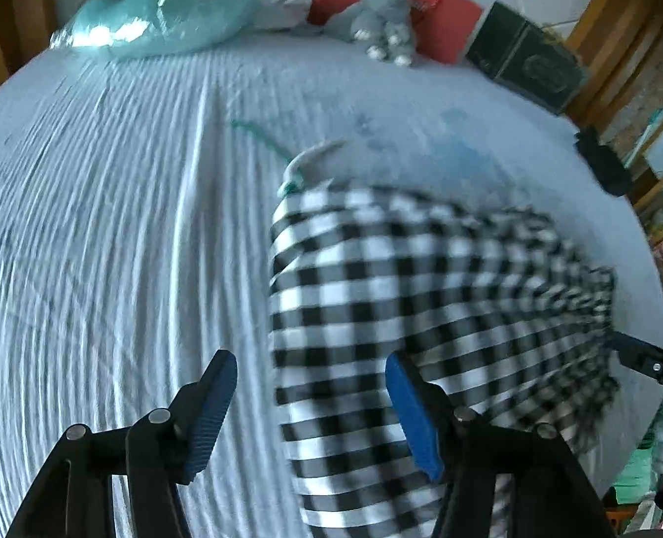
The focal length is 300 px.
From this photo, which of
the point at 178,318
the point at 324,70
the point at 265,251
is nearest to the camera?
the point at 178,318

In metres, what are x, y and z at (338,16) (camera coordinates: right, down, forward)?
(0.017, -0.364, 0.324)

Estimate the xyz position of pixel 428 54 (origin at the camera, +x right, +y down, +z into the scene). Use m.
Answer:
(0.171, -0.364, 0.404)

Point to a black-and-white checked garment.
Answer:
(411, 288)

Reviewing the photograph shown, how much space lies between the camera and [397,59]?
34.0cm

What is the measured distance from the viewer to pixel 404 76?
33.1cm

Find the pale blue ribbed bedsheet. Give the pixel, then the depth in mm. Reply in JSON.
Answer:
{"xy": [89, 238], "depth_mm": 145}

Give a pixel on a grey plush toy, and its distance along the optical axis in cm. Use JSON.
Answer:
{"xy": [381, 16], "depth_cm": 31.7}

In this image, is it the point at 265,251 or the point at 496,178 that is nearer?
the point at 265,251

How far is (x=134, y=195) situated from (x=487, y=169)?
0.323m

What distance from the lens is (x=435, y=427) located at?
0.072 m

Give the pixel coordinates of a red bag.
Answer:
(440, 16)

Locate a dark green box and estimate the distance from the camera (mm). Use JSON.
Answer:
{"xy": [523, 61], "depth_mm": 451}

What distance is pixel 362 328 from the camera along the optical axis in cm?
14.7

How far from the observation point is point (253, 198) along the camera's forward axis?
0.189m

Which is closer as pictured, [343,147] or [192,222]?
[192,222]

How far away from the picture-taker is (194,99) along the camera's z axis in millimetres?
223

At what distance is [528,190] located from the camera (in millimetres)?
291

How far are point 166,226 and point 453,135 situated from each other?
0.292m

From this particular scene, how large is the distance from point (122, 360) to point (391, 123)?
288mm

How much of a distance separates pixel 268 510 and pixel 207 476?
35mm

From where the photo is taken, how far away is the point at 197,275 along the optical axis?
0.156 metres
